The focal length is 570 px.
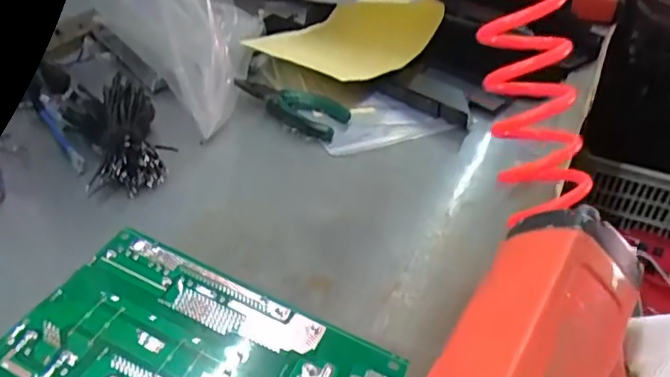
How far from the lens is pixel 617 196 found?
1.342m

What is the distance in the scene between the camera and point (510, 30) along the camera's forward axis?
0.408 meters

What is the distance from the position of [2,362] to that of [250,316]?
0.406 feet

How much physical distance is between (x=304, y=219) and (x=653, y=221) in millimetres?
1152

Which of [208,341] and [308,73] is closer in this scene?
[208,341]

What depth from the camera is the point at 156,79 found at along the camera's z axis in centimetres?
63.7

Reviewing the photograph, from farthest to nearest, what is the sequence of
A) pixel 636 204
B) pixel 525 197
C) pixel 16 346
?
pixel 636 204, pixel 525 197, pixel 16 346

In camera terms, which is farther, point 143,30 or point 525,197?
point 143,30

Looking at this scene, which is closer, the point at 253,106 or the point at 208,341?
the point at 208,341

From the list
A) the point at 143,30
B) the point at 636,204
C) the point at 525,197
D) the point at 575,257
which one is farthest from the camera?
the point at 636,204

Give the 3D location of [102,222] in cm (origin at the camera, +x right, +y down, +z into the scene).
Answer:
(-19.6, 2.9, 48.0)

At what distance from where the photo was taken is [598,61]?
76.4 centimetres

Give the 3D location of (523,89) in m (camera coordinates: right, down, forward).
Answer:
(0.144, -0.076, 0.436)

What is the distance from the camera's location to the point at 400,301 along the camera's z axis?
1.368ft

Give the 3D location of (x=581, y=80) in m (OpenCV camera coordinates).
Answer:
(0.319, -0.141, 0.736)

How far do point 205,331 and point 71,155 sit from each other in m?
0.305

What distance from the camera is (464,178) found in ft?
1.798

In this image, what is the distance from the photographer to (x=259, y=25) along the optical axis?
2.290 feet

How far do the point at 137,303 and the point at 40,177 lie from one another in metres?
0.263

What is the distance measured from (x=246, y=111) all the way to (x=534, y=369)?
1.622ft

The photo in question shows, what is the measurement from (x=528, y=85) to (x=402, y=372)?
0.785 feet

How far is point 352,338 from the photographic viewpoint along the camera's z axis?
1.061 ft

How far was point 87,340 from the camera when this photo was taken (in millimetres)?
296
